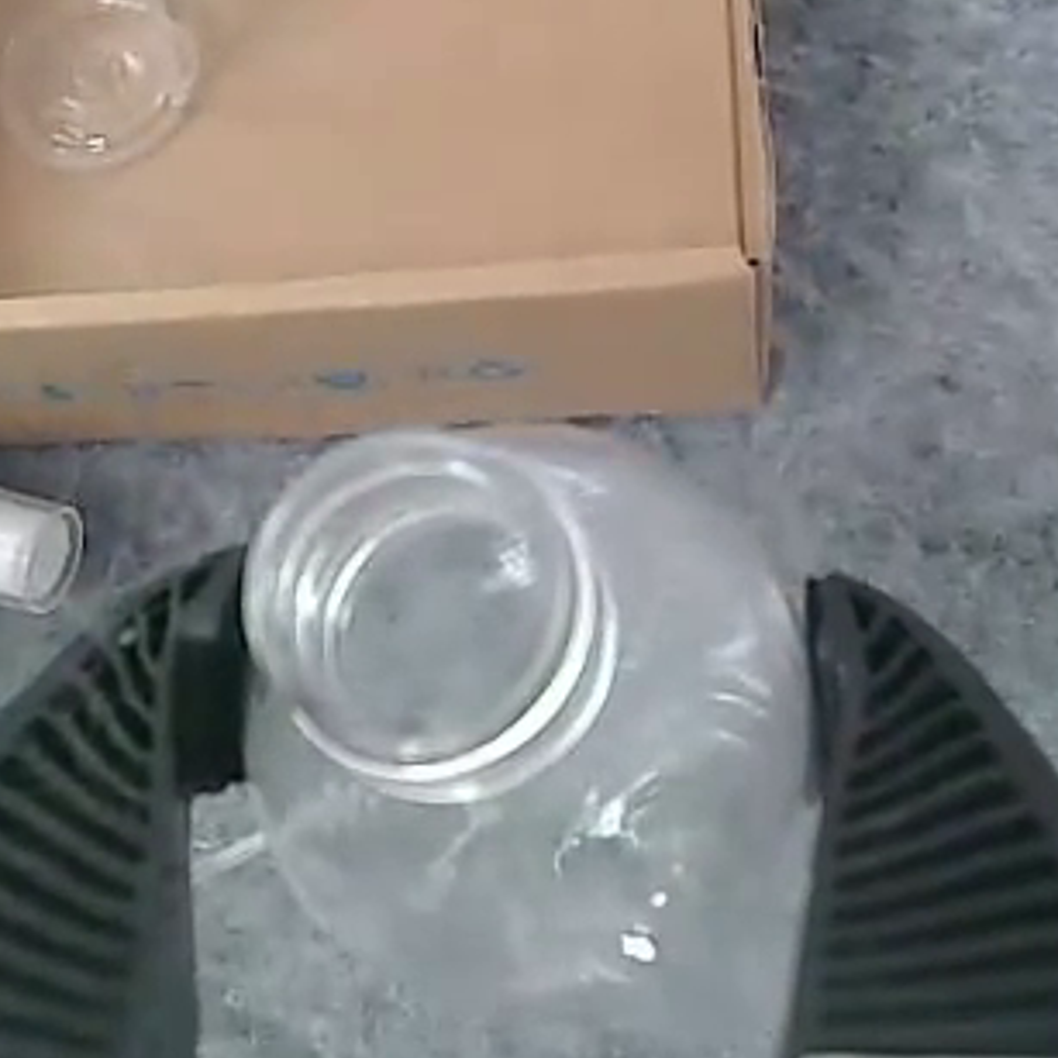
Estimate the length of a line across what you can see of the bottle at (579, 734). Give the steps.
Physical span ~ 4.5 cm
Edge pixels: (249, 734), (808, 734)
Apparent span = 808 - 249 = 559 px
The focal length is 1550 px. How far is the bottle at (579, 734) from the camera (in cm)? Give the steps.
Depth = focal length * physical span / apparent span = 1550 * 4.5 / 559 = 12.5 cm
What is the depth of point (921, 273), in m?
0.325
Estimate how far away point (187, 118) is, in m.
0.368
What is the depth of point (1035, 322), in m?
0.317
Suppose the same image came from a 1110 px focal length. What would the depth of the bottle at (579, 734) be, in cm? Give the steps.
Depth = focal length * physical span / apparent span = 1110 * 4.5 / 559 = 8.9 cm
